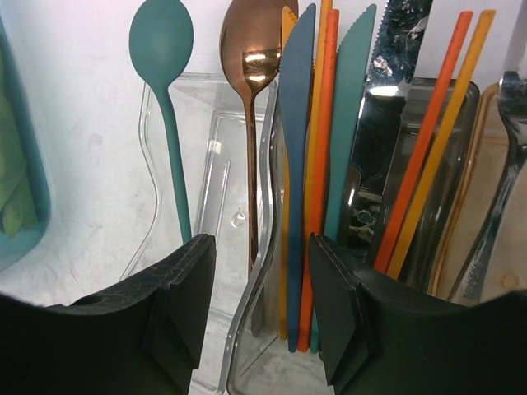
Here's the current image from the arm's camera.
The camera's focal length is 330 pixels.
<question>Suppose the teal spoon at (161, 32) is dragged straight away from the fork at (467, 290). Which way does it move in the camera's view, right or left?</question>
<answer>Left</answer>
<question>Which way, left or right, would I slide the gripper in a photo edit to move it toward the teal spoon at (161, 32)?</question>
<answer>Left</answer>
